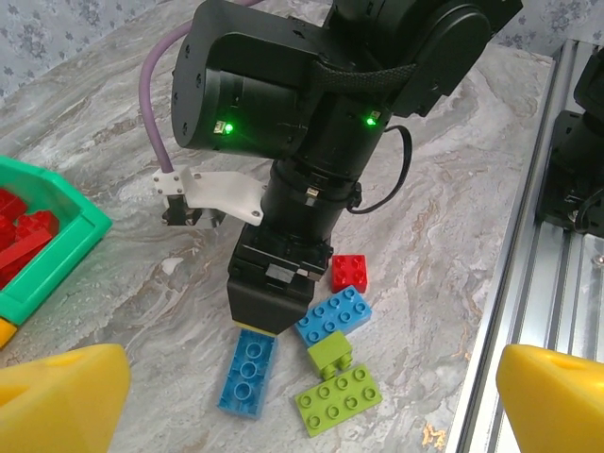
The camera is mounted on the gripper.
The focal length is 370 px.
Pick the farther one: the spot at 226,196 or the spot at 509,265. The spot at 509,265.
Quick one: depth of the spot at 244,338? About 31.0 centimetres.
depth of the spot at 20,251 About 34.7 centimetres.
